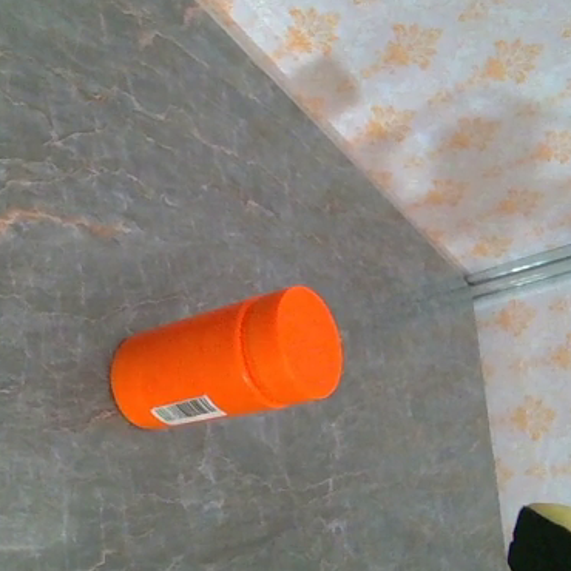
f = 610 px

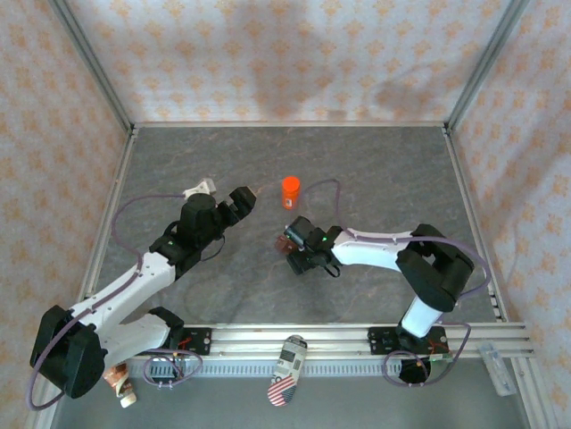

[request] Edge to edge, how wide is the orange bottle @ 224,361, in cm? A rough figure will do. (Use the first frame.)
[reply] 5 centimeters
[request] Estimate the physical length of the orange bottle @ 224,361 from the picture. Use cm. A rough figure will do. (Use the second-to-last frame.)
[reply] 12 centimeters
